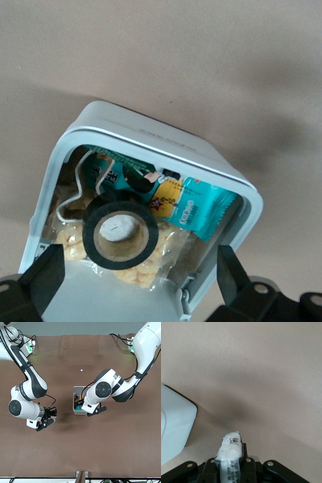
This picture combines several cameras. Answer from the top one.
In this image, the depth of the teal snack wrapper near (190,205) is roughly 18.8 cm.
The camera is separated from the spot at pixel (172,110) by 27.2 cm.
In this photo, of the spot at pixel (116,39) and the spot at pixel (300,188), the one closer to the camera is the spot at pixel (116,39).
